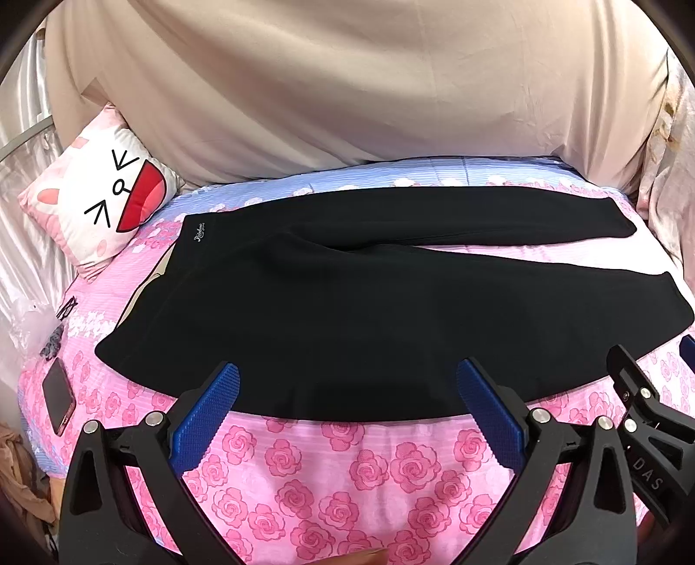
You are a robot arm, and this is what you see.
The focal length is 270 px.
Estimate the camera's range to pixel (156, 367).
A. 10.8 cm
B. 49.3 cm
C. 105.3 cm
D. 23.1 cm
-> D
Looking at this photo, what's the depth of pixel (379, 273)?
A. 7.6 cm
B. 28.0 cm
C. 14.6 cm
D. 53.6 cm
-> B
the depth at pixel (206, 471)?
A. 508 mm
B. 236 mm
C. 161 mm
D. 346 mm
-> C
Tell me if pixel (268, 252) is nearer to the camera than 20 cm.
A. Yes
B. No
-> B
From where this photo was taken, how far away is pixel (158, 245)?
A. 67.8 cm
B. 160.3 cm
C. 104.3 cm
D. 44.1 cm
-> D
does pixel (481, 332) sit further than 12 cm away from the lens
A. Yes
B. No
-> A
